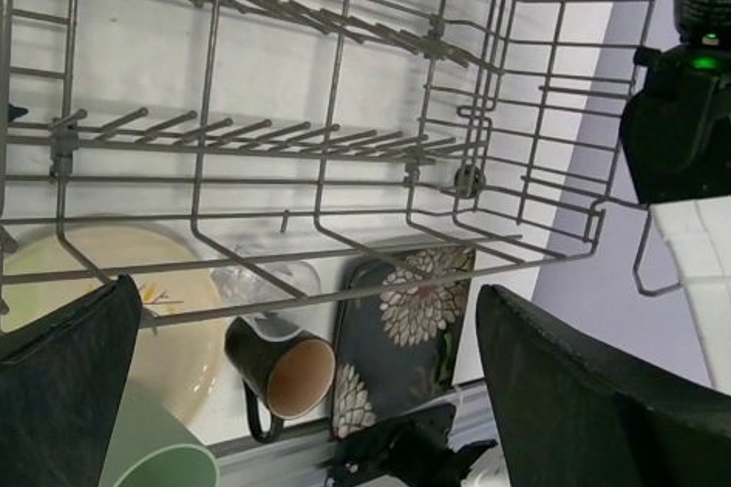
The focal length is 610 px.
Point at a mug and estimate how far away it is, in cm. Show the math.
Pixel: (289, 373)
Endpoints: (245, 382), (335, 355)
Apparent span = sqrt((335 - 245)^2 + (382 - 355)^2) = 94 px
Real span ≈ 7.4 cm
Depth = focal length * real span / apparent span = 610 * 7.4 / 94 = 48.0 cm
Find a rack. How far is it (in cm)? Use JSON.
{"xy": [214, 48], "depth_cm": 42.0}
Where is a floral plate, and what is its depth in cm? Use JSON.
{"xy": [396, 334], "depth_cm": 65.0}
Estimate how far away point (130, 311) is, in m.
0.144
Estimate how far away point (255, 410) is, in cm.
50.1
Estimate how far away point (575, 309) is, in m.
0.849
